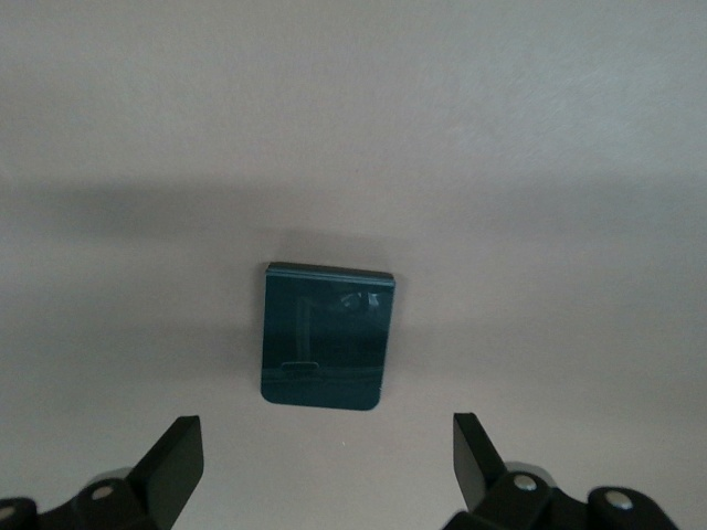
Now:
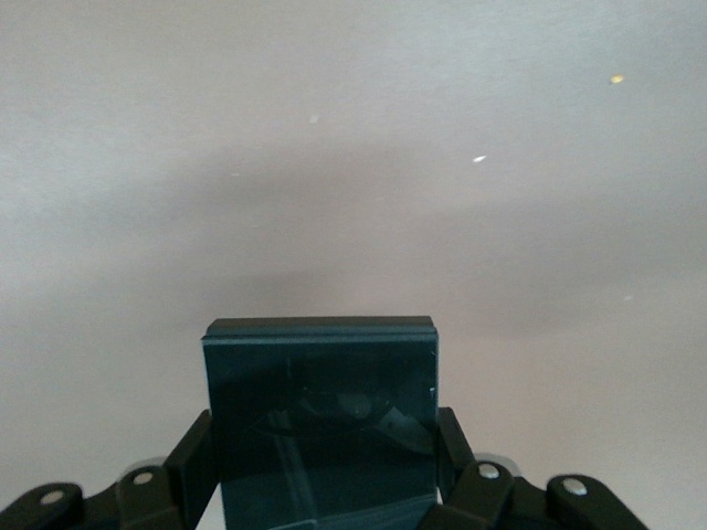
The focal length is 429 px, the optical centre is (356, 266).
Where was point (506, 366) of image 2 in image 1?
out of view
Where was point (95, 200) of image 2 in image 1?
[557, 41]
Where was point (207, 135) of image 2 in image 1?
out of view
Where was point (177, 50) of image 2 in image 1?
out of view
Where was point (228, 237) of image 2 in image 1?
[680, 132]
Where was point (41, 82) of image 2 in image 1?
out of view
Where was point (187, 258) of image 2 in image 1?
[622, 144]
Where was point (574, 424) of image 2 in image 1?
out of view
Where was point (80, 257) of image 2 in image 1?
[500, 106]
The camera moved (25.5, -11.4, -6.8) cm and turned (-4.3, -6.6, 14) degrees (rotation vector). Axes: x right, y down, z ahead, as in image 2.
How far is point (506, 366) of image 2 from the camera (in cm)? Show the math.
In image 1: out of view, so can't triangulate
Depth ≈ 29.4 cm
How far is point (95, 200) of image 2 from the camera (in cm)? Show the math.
In image 1: (557, 41)
Lens distortion: small
With the camera's turn undone = (557, 41) rotated by (4.3, 6.6, -14) degrees = (559, -70)
Shift in x = 559 - 95 = 464 px
Pixels from centre = 559 - 356 = 203 px
Depth = (focal length * move right - pixels from centre * move ahead) / shift = (429 * 25.5 - 203 * (-6.8)) / 464 = (10939.5 - (-1380.4)) / 464 = 12319.9 / 464 = 26.6 cm
